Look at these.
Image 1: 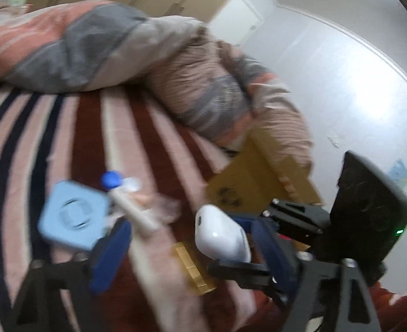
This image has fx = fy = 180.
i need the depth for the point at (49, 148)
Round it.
22 cm

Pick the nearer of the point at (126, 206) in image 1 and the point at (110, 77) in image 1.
the point at (126, 206) in image 1

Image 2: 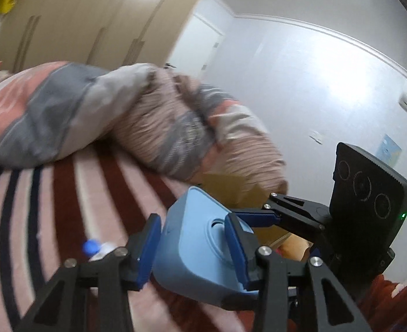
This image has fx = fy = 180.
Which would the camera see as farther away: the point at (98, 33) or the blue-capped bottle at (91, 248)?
the point at (98, 33)

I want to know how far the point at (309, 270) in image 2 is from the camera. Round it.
6 cm

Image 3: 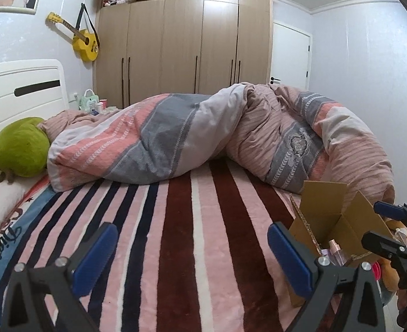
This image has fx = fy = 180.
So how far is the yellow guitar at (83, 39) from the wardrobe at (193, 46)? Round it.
123 cm

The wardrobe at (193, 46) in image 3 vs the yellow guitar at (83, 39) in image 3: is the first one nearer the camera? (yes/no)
no

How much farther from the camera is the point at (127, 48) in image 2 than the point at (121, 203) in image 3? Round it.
103 cm

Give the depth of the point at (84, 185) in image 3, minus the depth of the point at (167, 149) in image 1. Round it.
11 cm

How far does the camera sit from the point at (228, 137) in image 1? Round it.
60 cm

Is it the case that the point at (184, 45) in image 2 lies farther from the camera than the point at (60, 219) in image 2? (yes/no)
yes

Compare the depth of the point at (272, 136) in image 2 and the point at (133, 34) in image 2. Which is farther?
the point at (272, 136) in image 2

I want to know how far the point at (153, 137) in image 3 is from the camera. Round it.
60 cm

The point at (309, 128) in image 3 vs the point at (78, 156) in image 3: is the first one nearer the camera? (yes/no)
no

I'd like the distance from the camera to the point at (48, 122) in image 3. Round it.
52 cm

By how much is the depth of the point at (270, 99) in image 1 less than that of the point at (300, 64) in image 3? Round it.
177 cm

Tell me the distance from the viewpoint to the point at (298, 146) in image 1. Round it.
46 cm

